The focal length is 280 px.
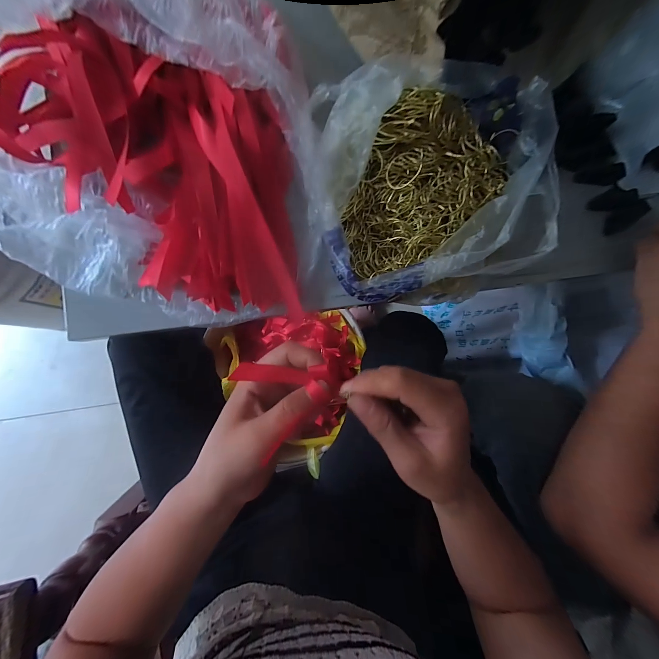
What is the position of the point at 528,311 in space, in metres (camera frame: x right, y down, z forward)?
(0.348, -0.032, 0.488)

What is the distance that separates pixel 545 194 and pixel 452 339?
505 mm

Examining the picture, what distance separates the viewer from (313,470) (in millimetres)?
460

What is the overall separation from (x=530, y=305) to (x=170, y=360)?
60.0cm

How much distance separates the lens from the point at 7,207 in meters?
0.245

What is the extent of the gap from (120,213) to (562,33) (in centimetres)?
52.5

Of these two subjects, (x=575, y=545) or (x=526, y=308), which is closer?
(x=575, y=545)

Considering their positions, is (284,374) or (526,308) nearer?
(284,374)

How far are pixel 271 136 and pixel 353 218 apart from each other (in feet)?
0.364

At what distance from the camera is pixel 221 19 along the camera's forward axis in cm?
21.4

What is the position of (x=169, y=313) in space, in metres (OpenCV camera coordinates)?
(-0.151, -0.015, 0.263)

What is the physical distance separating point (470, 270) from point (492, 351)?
412mm

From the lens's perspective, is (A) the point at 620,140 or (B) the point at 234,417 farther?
(A) the point at 620,140

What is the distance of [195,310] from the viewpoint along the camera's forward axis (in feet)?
0.880

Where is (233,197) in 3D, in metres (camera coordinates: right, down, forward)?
(-0.087, -0.119, 0.250)

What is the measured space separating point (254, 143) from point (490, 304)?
0.601 metres

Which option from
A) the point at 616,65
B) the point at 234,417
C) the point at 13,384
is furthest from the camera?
the point at 13,384

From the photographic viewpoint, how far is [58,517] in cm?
79.9

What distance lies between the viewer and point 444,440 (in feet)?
0.563

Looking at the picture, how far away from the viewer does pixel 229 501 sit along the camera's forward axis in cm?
19.2

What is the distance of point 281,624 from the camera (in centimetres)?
27.0

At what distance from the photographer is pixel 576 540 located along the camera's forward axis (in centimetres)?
31.2

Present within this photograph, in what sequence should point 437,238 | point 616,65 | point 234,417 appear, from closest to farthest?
point 234,417 < point 437,238 < point 616,65
